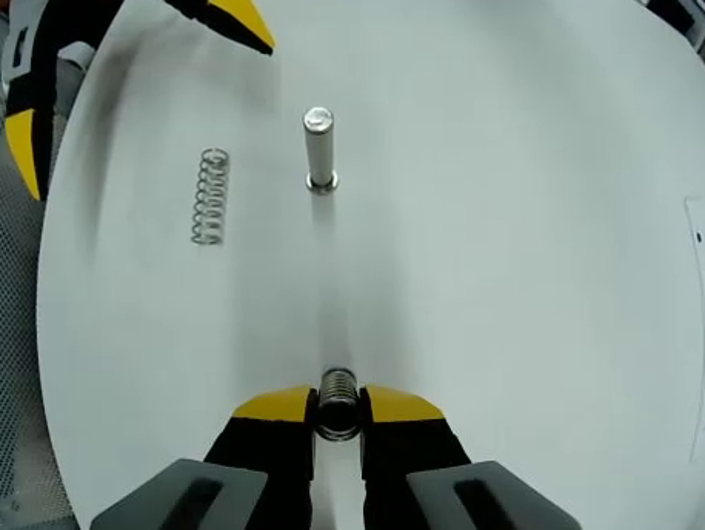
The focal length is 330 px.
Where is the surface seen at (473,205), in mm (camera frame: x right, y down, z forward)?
(68, -32, 172)

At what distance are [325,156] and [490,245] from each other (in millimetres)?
100

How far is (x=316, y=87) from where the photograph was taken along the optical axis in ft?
0.596

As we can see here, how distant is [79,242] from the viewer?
15.3 cm

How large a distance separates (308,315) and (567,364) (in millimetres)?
154

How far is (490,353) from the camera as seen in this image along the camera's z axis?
0.513ft

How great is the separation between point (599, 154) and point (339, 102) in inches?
7.96

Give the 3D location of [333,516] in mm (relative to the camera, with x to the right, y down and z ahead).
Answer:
(-7, 134, 135)

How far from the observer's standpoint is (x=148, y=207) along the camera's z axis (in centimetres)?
16.0

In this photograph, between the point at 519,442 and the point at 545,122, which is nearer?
the point at 519,442

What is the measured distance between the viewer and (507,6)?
21.9 centimetres

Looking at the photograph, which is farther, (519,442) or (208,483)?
(519,442)

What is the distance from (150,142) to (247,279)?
115 mm

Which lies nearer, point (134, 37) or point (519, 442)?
point (519, 442)

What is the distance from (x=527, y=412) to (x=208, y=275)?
18.9cm

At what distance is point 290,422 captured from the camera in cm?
8.2

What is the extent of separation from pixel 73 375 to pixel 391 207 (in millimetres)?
218

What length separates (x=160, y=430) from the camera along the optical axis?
0.137 m

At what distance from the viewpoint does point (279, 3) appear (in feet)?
0.654

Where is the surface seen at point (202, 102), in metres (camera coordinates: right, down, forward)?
(-0.096, -0.105, 0.176)

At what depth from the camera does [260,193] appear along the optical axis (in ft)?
0.544

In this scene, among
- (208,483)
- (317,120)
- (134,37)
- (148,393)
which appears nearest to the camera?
(208,483)

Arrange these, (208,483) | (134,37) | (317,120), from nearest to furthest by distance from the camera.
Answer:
(208,483)
(317,120)
(134,37)
